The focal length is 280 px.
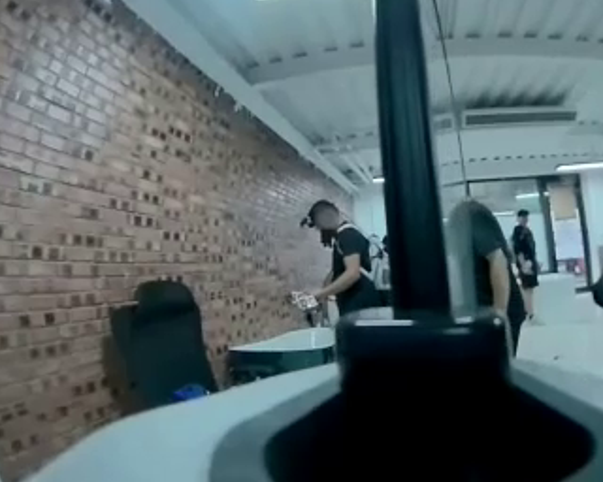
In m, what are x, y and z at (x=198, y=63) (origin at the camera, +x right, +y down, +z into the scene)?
(-0.651, -0.992, 1.540)

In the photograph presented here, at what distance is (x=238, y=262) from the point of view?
191.8cm

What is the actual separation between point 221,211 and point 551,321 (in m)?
3.700

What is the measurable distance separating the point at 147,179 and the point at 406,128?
147.8 cm

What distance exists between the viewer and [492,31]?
1.284m

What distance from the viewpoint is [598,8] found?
0.764 metres

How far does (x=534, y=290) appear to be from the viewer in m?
2.618

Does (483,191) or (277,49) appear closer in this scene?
(277,49)

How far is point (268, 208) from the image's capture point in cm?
226.9

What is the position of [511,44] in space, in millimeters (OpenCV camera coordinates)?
(1291, -1355, 1274)

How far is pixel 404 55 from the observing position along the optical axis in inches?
3.39

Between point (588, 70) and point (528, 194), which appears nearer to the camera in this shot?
point (588, 70)

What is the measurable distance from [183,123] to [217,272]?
0.838 m

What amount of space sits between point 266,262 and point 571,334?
287.9cm

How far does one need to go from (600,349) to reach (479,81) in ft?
8.055

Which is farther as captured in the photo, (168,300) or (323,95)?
(323,95)

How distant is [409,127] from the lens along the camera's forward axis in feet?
0.278

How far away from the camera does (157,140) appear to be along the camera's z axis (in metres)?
1.370

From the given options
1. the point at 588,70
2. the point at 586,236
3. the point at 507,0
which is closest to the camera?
the point at 507,0

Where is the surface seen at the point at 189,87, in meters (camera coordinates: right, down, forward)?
(-0.662, -0.817, 1.511)

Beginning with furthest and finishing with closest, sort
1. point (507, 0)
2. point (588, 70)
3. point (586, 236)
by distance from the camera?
point (586, 236) > point (588, 70) > point (507, 0)

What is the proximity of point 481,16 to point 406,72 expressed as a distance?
2.012 metres

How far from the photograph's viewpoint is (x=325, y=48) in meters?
1.775
